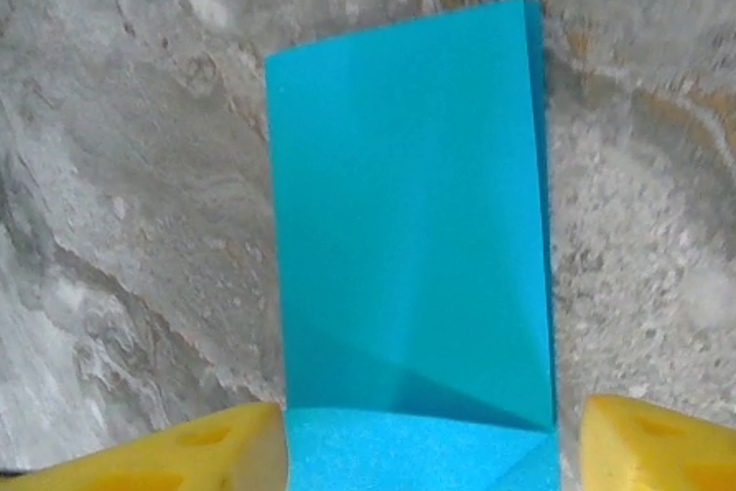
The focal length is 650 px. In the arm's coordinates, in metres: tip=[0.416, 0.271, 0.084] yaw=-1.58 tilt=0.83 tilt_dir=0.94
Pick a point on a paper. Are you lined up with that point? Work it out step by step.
Paper: pixel (409, 129)
Going straight down, the gripper lands at: (624, 346)
Offset right in the picture ≈ -0.056 m
Offset up in the picture ≈ 0.050 m
Picture right, in the arm's axes = (cos(yaw), sin(yaw)) = (cos(-1.58), sin(-1.58)) = (-0.009, -1.000)
Picture up, in the arm's axes = (-sin(yaw), cos(yaw)) = (1.000, -0.009)
Move = offset right × picture right + offset up × picture up = -0.056 × (-0.009, -1.000) + 0.050 × (1.000, -0.009) = (0.051, 0.056) m
Goal = tip + move = (0.416, 0.271) + (0.051, 0.056) = (0.467, 0.327) m
Distance to move = √(0.051² + 0.056²) = 0.076 m
Lined up (within 0.02 m)? 0.076 ≥ 0.02, so no
